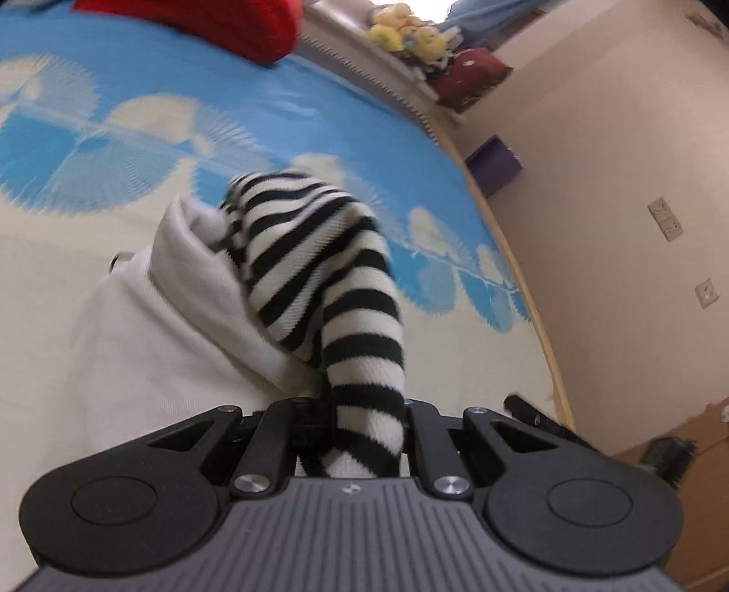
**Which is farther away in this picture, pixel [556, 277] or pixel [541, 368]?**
Pixel [556, 277]

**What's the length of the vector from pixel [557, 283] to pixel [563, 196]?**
39 cm

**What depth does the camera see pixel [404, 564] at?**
4 cm

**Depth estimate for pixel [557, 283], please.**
124 cm

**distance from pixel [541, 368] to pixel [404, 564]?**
101 cm

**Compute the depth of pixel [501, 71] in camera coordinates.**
117 cm

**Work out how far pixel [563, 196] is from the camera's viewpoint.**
124 cm

